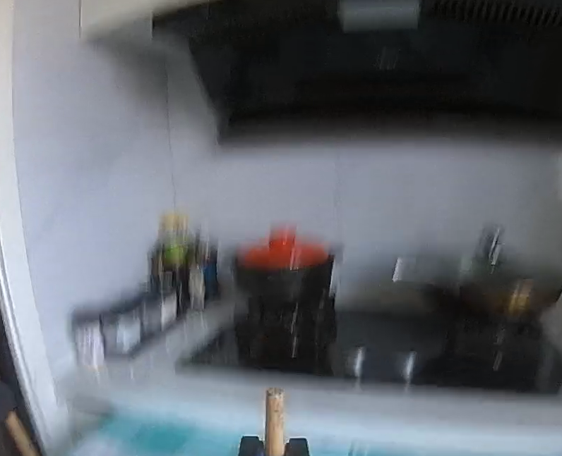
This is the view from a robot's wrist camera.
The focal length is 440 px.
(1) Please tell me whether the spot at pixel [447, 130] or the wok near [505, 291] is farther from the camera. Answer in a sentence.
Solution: Of the spot at pixel [447, 130] and the wok near [505, 291], the more distant from the viewpoint is the spot at pixel [447, 130].
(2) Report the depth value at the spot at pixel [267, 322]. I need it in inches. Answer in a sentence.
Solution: The spot at pixel [267, 322] lies at roughly 35.4 inches from the camera.
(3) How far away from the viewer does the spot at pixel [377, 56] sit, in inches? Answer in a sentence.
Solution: The distance from the camera to the spot at pixel [377, 56] is 35.4 inches.
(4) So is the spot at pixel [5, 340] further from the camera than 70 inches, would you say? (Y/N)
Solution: N.
